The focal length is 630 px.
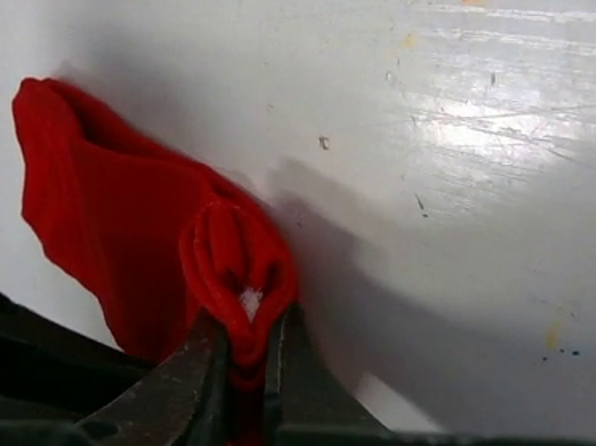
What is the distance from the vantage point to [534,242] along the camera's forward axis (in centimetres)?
10.3

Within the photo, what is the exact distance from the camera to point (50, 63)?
21.1 cm

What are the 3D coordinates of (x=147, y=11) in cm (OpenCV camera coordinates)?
(-3.9, -5.4, 16.1)

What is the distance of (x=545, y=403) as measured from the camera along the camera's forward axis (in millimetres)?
112

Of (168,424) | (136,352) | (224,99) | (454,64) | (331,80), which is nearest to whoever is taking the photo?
(168,424)

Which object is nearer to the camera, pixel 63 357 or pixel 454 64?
pixel 454 64

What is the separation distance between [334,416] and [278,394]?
0.011 metres

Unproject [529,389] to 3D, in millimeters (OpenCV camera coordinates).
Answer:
(42, 30, 113)

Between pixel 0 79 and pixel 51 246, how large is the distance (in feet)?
0.262

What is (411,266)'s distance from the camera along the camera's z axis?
0.124 meters

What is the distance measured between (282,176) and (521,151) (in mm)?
58

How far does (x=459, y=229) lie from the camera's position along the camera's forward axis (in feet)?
0.371

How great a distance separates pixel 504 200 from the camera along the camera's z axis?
0.343 feet

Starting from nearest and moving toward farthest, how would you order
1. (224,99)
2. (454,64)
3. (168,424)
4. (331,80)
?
1. (168,424)
2. (454,64)
3. (331,80)
4. (224,99)

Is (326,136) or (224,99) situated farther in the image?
(224,99)

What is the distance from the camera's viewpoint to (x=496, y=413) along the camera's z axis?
12.1cm

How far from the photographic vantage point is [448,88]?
10.5cm

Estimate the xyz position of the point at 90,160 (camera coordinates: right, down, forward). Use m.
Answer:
(-0.059, -0.017, 0.175)

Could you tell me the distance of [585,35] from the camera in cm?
8.8

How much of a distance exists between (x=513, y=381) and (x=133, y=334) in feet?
0.379

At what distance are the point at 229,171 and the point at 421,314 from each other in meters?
0.060

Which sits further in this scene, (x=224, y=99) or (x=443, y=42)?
(x=224, y=99)
